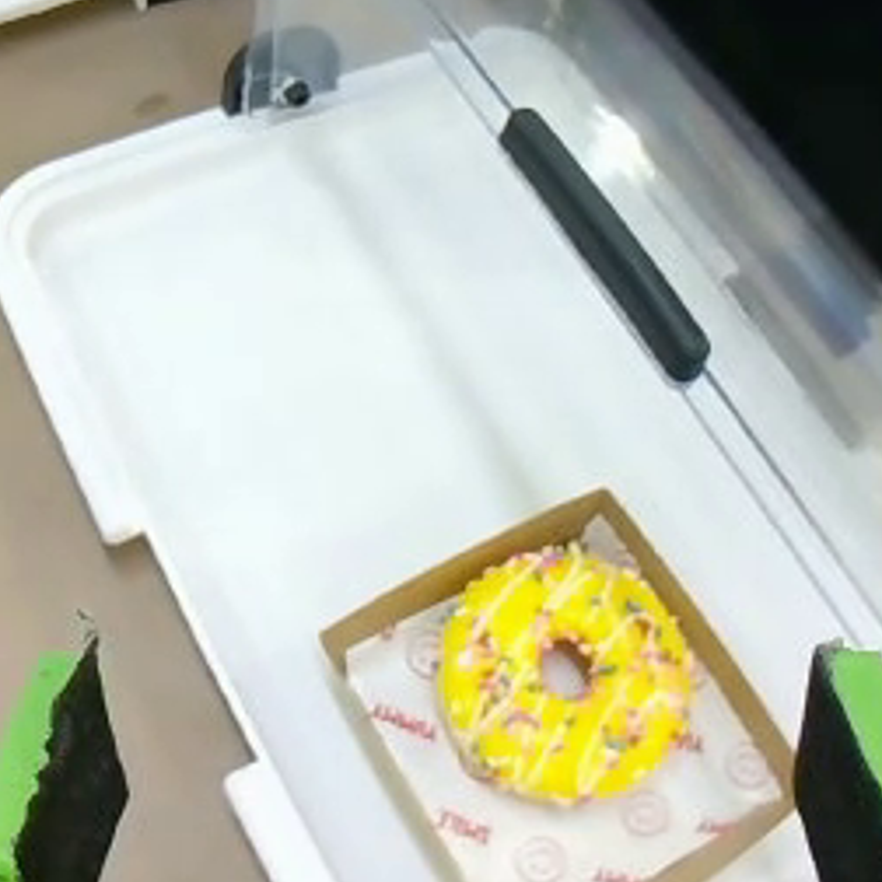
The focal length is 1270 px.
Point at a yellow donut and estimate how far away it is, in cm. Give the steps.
Location: (537, 740)
Endpoints: (563, 547), (563, 803)
Size in pixels = 803 − 547 = 256 px
Real size ≈ 9.4 cm
Distance from the camera = focal length × real size ÷ size in pixels = 1270 × 9.4 ÷ 256 = 46.6 cm
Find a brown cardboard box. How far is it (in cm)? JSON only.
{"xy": [558, 526], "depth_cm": 47.4}
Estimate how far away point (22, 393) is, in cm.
51.1
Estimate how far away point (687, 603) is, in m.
0.459
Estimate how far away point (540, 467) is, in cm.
51.5
